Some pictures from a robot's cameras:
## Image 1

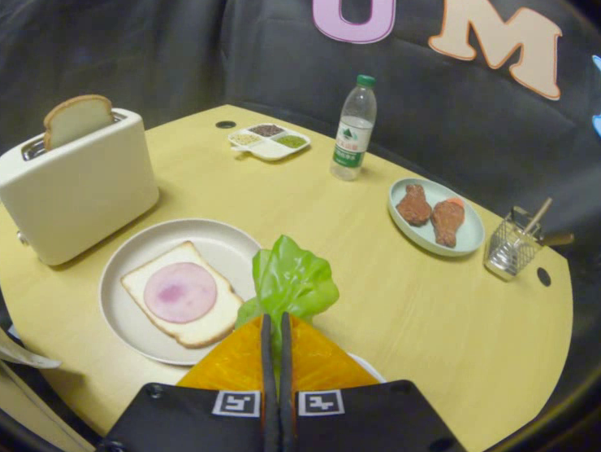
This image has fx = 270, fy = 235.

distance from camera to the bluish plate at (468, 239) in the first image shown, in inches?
From the lens, the bluish plate at (468, 239) in the first image shown is about 16.7 inches away.
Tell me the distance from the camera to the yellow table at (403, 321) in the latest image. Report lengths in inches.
The yellow table at (403, 321) in the latest image has a depth from the camera of 12.2 inches.
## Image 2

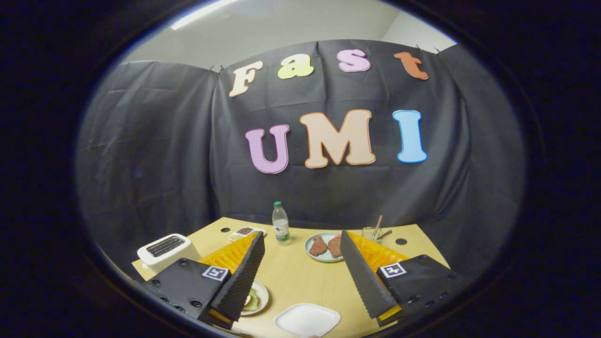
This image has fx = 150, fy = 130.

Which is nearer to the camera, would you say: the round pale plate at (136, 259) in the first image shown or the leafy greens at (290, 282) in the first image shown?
When the round pale plate at (136, 259) in the first image shown and the leafy greens at (290, 282) in the first image shown are compared by distance to the camera, the closer is the leafy greens.
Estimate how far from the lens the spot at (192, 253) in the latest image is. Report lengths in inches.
The spot at (192, 253) in the latest image sits 12.4 inches from the camera.
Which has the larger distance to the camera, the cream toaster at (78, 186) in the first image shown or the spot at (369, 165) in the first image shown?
Of the cream toaster at (78, 186) in the first image shown and the spot at (369, 165) in the first image shown, the more distant from the viewpoint is the spot at (369, 165) in the first image shown.
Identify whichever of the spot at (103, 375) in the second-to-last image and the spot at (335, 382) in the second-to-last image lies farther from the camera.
From the camera's viewpoint, the farther of the spot at (103, 375) in the second-to-last image and the spot at (335, 382) in the second-to-last image is the spot at (103, 375) in the second-to-last image.
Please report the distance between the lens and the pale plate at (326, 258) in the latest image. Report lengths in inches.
The pale plate at (326, 258) in the latest image appears at a camera distance of 19.7 inches.
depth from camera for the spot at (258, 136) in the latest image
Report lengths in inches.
The distance between the lens and the spot at (258, 136) in the latest image is 35.4 inches.
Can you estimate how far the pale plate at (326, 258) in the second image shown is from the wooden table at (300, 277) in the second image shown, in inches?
The wooden table at (300, 277) in the second image shown and the pale plate at (326, 258) in the second image shown sit about 5.4 inches from each other.
